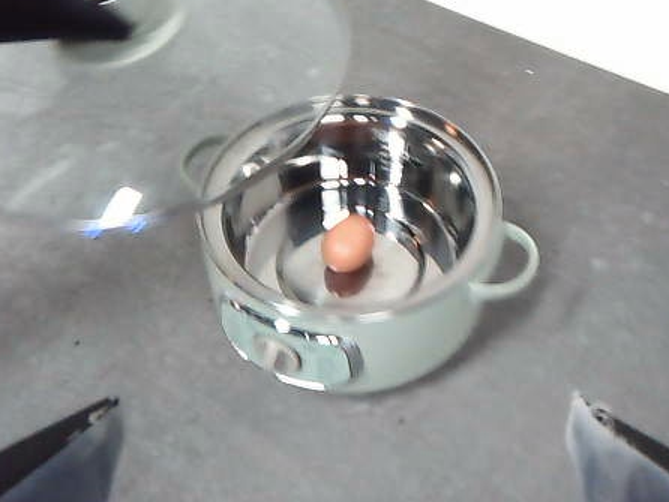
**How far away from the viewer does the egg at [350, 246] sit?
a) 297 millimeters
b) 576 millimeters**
b

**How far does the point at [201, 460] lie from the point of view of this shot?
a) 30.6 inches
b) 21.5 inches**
b

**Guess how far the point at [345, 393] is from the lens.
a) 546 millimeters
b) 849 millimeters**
a

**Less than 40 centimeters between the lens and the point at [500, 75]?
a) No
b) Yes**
a

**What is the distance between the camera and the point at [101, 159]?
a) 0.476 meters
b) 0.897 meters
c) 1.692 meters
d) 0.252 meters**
a

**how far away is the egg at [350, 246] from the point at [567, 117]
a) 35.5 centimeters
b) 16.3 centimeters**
a

